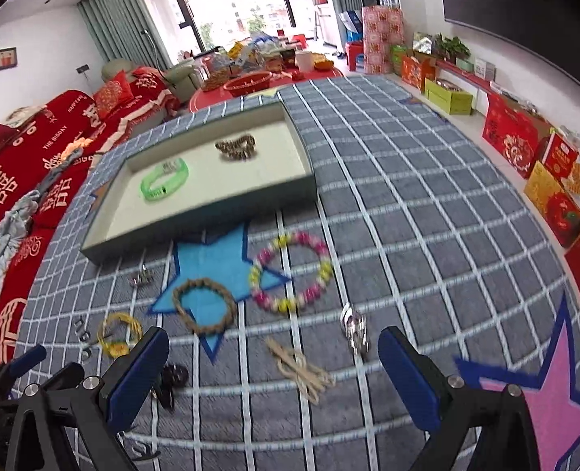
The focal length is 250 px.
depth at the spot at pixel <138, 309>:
20.0cm.
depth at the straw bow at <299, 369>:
14.7cm.
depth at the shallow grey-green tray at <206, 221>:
23.4cm.
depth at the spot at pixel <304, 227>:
22.4cm.
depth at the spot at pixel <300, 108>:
39.6cm.
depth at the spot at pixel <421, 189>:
23.0cm.
